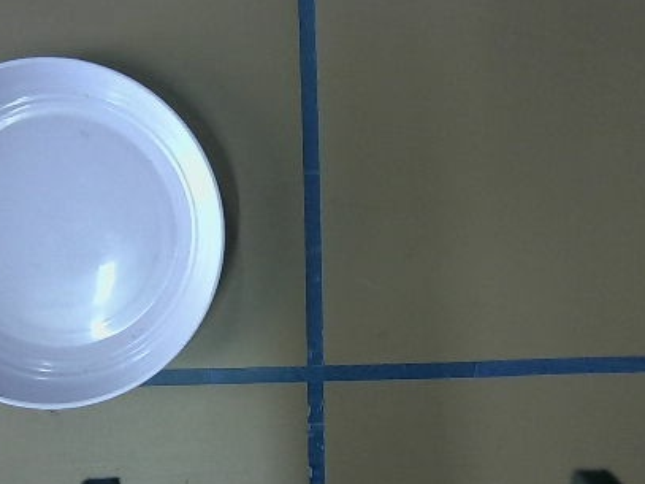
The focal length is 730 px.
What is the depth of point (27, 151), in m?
0.43
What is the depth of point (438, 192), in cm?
44.3
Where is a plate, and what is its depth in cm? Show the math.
Position in the image: (48, 229)
Opposite edges: (47, 57), (47, 408)
Span in pixels = 408 - 57 = 351 px
Actual span: about 19.9 cm
Distance from the camera = focal length * actual span / span in pixels = 730 * 19.9 / 351 = 41.4 cm
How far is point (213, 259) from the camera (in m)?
0.42
